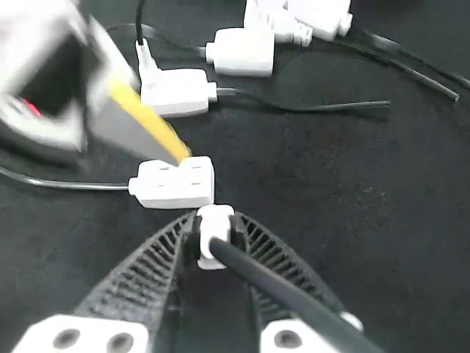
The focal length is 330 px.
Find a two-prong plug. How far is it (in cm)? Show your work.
Position in the image: (214, 224)
Endpoints: (200, 237), (230, 237)
Apparent span = 230 - 200 = 30 px
Real span ≈ 1.1 cm
Depth = focal length × real span / apparent span = 330 × 1.1 / 30 = 12.1 cm
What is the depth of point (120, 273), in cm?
9.5
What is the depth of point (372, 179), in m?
0.225
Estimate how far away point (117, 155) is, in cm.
24.0
